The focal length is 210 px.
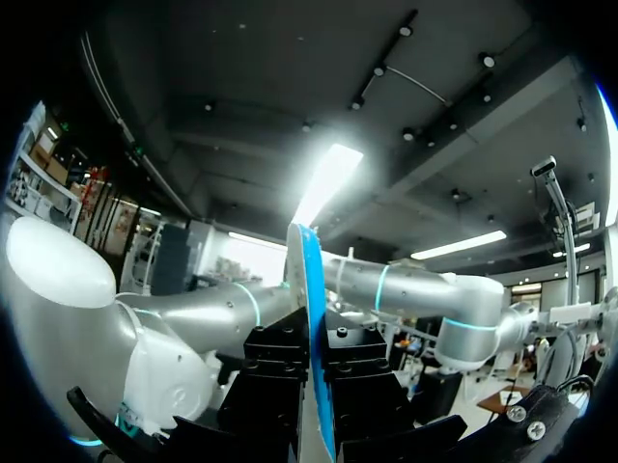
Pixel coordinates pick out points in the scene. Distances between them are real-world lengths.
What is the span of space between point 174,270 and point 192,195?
2403 mm

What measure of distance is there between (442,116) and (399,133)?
510mm

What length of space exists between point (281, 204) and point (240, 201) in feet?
3.02

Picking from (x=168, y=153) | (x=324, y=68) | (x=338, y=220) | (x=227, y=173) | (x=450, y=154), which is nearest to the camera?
(x=324, y=68)

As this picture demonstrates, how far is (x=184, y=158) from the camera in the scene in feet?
8.88

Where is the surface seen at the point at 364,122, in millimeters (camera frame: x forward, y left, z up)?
(1750, -489, 1127)

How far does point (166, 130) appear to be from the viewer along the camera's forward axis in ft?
6.60

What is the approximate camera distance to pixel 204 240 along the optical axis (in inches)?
166.57

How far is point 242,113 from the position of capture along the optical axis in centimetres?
185.5

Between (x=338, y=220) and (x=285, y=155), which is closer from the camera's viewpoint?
(x=285, y=155)

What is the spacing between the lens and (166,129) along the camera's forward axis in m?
2.01

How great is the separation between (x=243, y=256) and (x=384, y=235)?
10.127 feet

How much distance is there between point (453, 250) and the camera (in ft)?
10.15

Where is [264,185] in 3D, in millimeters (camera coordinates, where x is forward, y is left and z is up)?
(3150, 818, 828)

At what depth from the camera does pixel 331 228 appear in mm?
3936

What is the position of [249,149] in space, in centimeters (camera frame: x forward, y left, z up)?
(236.5, 84.0, 112.1)

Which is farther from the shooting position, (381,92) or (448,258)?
(448,258)

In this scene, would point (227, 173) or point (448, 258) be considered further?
point (448, 258)

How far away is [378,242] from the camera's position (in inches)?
168.58

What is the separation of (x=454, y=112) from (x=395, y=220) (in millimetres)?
2148

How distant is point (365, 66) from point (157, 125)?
8.429ft

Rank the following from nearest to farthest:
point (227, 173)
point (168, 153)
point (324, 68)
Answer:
point (324, 68)
point (168, 153)
point (227, 173)

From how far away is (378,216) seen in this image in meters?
3.24
